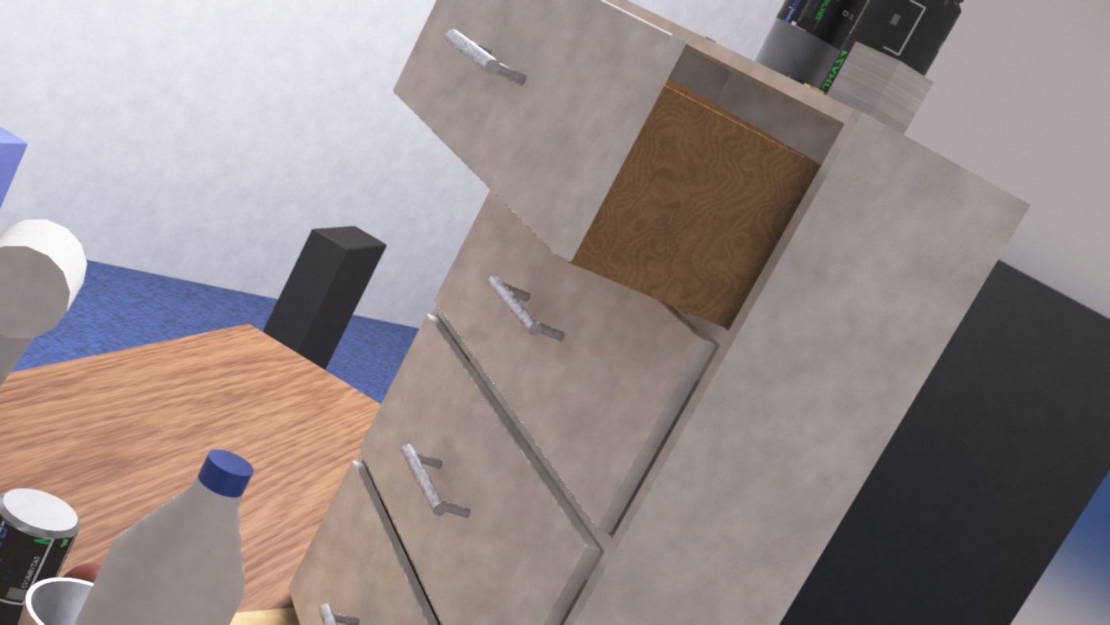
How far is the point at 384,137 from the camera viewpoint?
16.077 ft

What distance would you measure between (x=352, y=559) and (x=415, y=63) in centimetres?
45.9

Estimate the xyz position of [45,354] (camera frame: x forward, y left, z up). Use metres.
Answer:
(3.546, 1.320, -0.110)

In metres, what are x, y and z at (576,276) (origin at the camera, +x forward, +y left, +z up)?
(1.092, -0.017, 0.029)

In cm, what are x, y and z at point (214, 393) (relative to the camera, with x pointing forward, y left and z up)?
(178.6, 44.4, -10.5)

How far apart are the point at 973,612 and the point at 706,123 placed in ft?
10.988

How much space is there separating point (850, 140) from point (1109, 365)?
3145 millimetres

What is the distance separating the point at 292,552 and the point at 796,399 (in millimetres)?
731

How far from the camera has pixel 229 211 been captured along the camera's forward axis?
15.157 ft

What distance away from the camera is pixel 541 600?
978 mm

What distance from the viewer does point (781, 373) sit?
3.058 ft

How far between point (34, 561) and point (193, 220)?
3621 mm

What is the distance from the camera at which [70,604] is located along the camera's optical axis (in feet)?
3.392

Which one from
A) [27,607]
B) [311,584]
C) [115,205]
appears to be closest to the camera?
[27,607]

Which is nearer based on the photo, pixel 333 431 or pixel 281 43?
pixel 333 431

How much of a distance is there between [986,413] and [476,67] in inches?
120.51

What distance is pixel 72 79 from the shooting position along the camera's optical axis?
402.3 centimetres

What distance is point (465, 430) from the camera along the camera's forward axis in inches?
45.93

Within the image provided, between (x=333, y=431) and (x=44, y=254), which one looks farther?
(x=333, y=431)

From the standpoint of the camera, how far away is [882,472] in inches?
153.71

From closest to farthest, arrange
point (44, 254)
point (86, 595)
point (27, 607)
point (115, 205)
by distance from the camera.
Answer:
1. point (44, 254)
2. point (27, 607)
3. point (86, 595)
4. point (115, 205)

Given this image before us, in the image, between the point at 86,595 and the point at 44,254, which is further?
the point at 86,595

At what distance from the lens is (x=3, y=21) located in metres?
3.805
